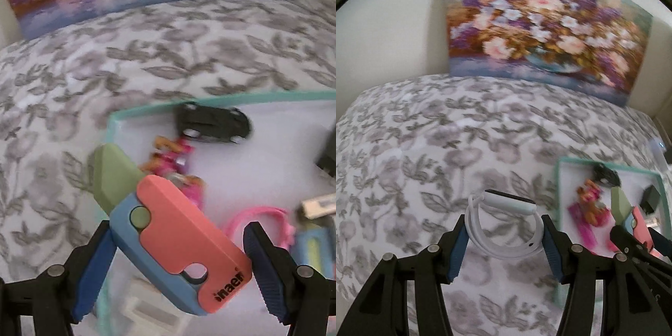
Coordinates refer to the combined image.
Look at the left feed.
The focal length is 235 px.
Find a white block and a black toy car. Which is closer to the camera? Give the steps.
White block: at (151, 317), depth: about 17.1 cm
Black toy car: at (214, 122), depth: about 21.0 cm
Depths: 17.1 < 21.0
Answer: white block
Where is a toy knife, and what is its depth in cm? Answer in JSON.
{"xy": [174, 236], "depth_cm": 10.1}
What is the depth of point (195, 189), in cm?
17.8
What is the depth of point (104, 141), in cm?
25.6
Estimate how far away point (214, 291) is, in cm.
9.2
